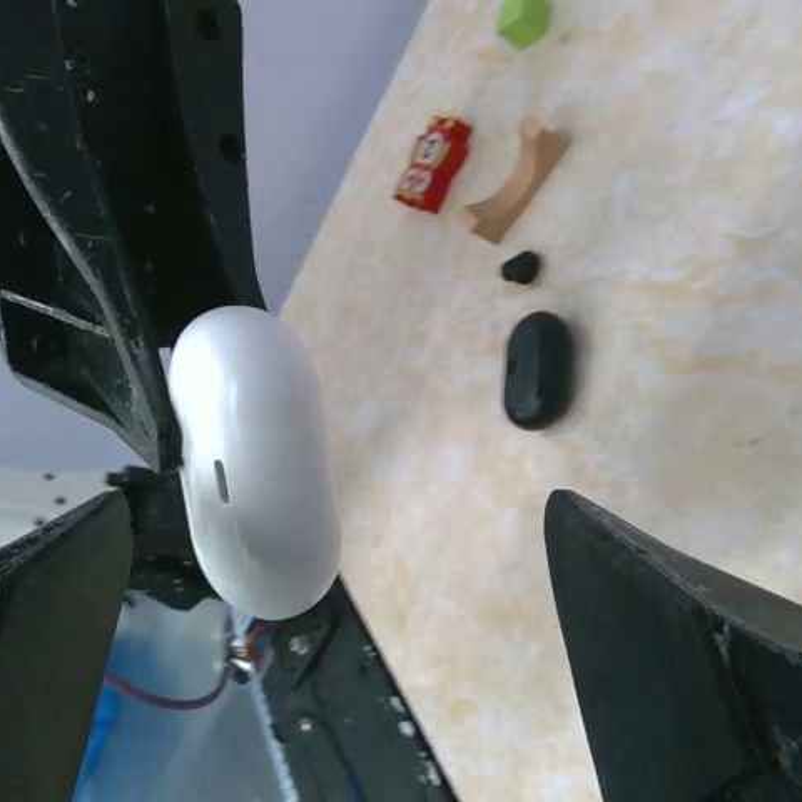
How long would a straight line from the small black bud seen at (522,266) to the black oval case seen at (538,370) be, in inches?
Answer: 3.3 in
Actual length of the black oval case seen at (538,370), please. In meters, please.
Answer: 0.063 m
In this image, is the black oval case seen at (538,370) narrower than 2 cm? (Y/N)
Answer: N
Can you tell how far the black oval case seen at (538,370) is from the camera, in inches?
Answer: 14.9 in
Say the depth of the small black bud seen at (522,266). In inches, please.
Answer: 17.0 in
